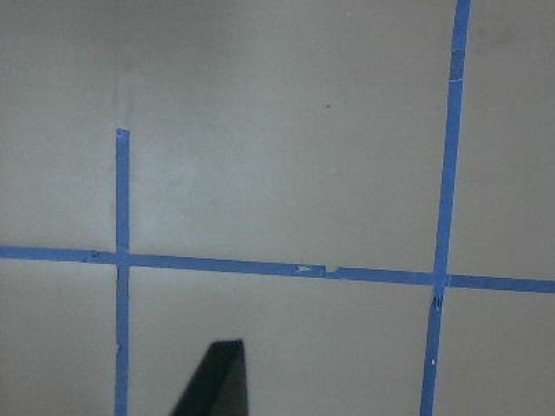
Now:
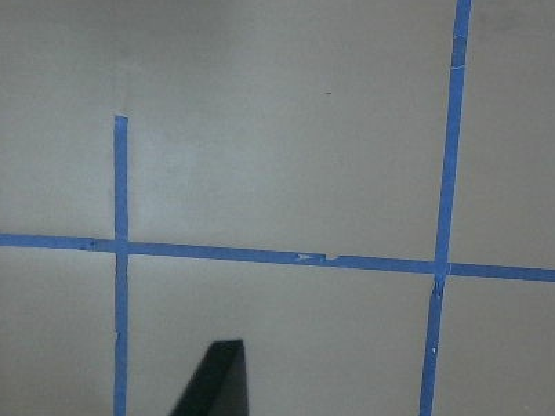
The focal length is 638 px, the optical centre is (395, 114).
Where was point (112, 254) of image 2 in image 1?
[113, 267]
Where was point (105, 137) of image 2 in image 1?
[107, 150]
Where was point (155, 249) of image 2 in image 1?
[156, 261]
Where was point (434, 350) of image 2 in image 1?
[433, 362]
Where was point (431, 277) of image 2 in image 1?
[430, 288]
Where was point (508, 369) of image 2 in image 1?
[508, 381]
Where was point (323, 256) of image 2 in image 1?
[323, 268]
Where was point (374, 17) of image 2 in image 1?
[373, 31]
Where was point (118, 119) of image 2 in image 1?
[119, 132]
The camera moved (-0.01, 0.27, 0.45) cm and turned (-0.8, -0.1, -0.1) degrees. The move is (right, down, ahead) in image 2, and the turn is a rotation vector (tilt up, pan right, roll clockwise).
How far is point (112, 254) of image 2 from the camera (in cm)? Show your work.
Match in image 1: (113, 267)
Lens distortion: small
With the camera's turn undone = (113, 267) rotated by (0.8, 0.1, 0.1) degrees = (115, 257)
Shift in x = 115 - 112 = 3 px, too small to triangulate
Estimated depth ≈ 49.0 cm
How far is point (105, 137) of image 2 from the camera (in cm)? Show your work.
Match in image 1: (107, 150)
Lens distortion: small
With the camera's turn undone = (107, 150) rotated by (0.8, 0.1, 0.1) degrees = (108, 141)
Shift in y = 141 - 137 = 4 px, too small to triangulate
Estimated depth ≈ 47.5 cm
